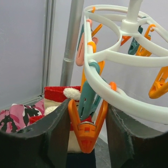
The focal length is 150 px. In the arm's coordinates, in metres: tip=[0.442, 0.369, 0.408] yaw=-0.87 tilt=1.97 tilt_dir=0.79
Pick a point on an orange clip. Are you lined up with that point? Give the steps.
Orange clip: pixel (86, 134)
Spot straight below the gripper: (87, 101)
Gap right in the picture ≈ 0.003 m
Gap up in the picture ≈ -0.026 m
Picture right, in the arm's axes = (cos(yaw), sin(yaw)) = (cos(-0.87), sin(-0.87)) = (0.645, -0.764)
Picture up, in the arm's axes = (-sin(yaw), cos(yaw)) = (0.764, 0.645)
Move = gap right * picture right + gap up * picture up = 0.003 * (0.645, -0.764) + (-0.026) * (0.764, 0.645) = (-0.018, -0.019) m
Target = tip + move = (0.442, 0.369) + (-0.018, -0.019) = (0.424, 0.350) m
Distance to move = sqrt((-0.018)^2 + (-0.019)^2) = 0.026 m
Lined up (within 0.02 m)? 0.026 >= 0.02, so no
